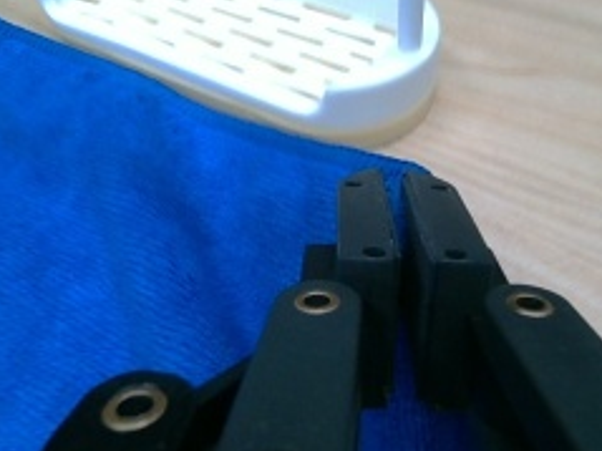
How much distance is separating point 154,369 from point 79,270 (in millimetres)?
46

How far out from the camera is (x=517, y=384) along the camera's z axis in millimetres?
60

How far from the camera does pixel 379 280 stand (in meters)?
0.080

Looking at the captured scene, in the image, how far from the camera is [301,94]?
0.559 ft

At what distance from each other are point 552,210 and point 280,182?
8.0cm

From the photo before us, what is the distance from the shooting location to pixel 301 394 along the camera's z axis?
57 millimetres

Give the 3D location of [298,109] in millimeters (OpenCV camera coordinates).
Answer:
(-1, -35, 165)

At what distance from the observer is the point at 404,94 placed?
0.162 metres

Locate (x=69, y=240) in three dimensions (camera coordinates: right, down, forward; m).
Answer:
(-0.065, 0.004, 0.162)

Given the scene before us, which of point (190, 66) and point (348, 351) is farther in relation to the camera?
point (190, 66)

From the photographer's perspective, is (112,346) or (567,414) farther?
(112,346)

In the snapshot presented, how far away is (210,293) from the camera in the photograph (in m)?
0.137

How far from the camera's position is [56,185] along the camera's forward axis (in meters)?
0.176

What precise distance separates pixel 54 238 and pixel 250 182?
5.8cm

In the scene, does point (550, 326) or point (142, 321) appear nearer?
point (550, 326)

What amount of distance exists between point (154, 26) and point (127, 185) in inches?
2.83

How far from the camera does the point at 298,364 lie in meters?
0.061
